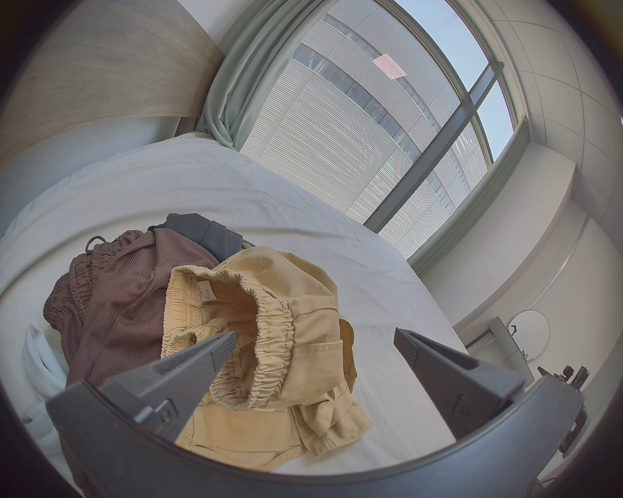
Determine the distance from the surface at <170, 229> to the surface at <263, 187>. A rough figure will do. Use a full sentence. The distance separating the surface at <170, 229> and the surface at <263, 187> is roughly 53 cm.
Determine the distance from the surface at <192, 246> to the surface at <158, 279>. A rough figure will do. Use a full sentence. The distance separating the surface at <192, 246> and the surface at <158, 279> is roughly 8 cm.
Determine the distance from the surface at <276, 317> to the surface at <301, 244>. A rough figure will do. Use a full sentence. The distance separating the surface at <276, 317> and the surface at <301, 244> is roughly 40 cm.
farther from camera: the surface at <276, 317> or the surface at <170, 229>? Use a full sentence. Comparing the surface at <170, 229> and the surface at <276, 317>, the more distant object is the surface at <170, 229>.
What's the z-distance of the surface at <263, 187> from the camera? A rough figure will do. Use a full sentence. From the lens, the surface at <263, 187> is about 68 cm away.
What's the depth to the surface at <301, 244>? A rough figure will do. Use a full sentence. Looking through the camera, the surface at <301, 244> is about 51 cm away.
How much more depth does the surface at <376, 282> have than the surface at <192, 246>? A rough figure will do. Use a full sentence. The offset in depth of the surface at <376, 282> relative to the surface at <192, 246> is 44 cm.
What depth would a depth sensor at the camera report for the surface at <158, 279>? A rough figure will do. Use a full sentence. From the lens, the surface at <158, 279> is about 14 cm away.
